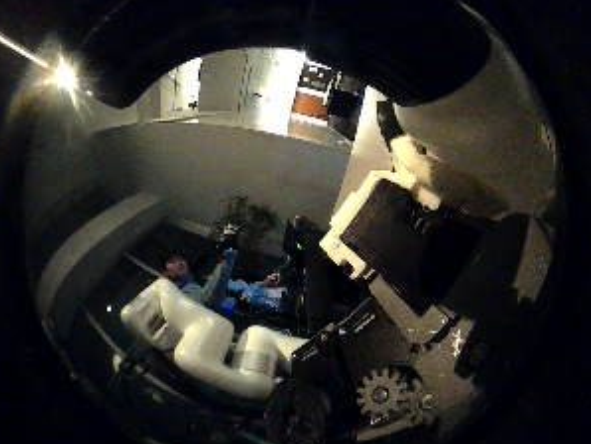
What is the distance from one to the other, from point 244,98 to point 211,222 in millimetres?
3860

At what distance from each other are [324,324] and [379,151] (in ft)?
1.969

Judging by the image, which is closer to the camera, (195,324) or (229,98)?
(195,324)

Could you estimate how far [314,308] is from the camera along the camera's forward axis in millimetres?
459

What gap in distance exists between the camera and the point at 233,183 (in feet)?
6.404

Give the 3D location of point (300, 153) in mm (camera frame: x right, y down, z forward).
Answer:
(63, -837, 1730)

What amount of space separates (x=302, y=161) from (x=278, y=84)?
4950mm

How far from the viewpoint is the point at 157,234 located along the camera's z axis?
1985 mm

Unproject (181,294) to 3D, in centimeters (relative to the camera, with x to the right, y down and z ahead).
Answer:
(-26.8, 17.5, 27.9)

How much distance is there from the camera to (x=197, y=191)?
2.038m

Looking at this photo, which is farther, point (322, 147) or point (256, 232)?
point (256, 232)

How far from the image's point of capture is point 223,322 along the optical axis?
0.895 feet

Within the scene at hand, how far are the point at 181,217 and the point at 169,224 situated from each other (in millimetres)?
316

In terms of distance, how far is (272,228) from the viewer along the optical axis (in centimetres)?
226.6

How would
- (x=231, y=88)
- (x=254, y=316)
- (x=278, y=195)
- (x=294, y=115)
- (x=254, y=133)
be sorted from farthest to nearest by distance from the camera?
(x=294, y=115), (x=231, y=88), (x=278, y=195), (x=254, y=133), (x=254, y=316)

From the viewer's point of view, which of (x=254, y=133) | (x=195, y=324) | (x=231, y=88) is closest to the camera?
(x=195, y=324)

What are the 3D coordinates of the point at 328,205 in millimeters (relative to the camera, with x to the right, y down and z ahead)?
(450, -230, 2026)

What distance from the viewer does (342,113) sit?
1.957 m

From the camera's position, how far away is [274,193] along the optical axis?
1.992 metres

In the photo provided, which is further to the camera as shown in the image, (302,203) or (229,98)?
(229,98)

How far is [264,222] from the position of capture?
2.207 metres

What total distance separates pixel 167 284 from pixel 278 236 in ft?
6.729

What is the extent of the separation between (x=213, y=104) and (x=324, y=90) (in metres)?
4.079
